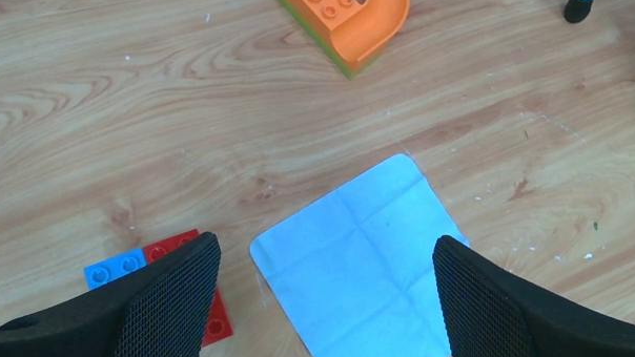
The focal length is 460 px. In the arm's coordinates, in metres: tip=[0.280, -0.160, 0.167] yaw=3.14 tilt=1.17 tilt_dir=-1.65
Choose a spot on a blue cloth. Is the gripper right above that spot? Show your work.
Blue cloth: at (344, 257)
Where the gripper would land: (286, 281)
Offset right in the image ≈ 0.039 m
Offset up in the image ≈ 0.017 m
Image right, in the arm's axes = (cos(yaw), sin(yaw)) = (cos(3.14), sin(3.14)) = (-1.000, 0.002)
Image up, in the arm's axes = (-sin(yaw), cos(yaw)) = (-0.002, -1.000)
Move = offset right * image right + offset up * image up = 0.039 * (-1.000, 0.002) + 0.017 * (-0.002, -1.000) = (-0.039, -0.017) m
Target = tip + move = (0.280, -0.160) + (-0.039, -0.017) = (0.241, -0.177) m
Distance to move = sqrt((-0.039)^2 + (-0.017)^2) = 0.043 m
Lined up (within 0.02 m)? 0.043 >= 0.02, so no
